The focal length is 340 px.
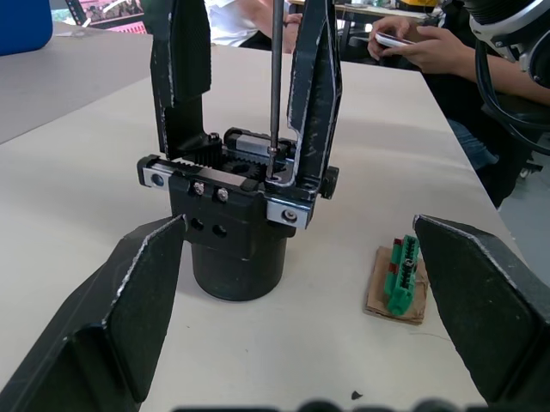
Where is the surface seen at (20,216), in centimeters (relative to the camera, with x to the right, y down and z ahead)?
(-15.8, 0.7, 20.8)

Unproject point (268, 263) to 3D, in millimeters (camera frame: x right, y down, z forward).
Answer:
(-3, 27, 160)

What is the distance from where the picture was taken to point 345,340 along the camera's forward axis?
0.499ft

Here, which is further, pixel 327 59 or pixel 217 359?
pixel 217 359

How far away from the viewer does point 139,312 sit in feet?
0.223

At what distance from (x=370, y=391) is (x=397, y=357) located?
0.070 feet

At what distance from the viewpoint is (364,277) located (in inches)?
7.27

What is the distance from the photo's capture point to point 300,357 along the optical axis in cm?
14.4

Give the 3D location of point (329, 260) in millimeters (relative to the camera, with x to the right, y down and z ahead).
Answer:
(32, 31, 194)

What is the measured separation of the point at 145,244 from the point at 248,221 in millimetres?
55

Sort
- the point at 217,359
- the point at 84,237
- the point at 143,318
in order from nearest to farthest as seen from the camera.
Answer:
the point at 143,318 < the point at 217,359 < the point at 84,237

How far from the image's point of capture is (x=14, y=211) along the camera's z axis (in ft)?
0.699

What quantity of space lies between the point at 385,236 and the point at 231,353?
121 millimetres

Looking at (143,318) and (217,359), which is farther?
(217,359)

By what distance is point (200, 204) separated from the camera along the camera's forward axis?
130 mm

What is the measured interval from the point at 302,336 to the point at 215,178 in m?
0.081

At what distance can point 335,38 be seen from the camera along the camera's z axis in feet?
0.352

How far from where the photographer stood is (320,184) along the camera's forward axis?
0.135 meters

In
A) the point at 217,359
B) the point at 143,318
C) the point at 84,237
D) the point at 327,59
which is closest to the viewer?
the point at 143,318

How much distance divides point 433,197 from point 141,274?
0.238 m

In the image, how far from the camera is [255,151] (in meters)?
0.160

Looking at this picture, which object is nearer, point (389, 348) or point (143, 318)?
point (143, 318)

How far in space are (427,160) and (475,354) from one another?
10.24 inches
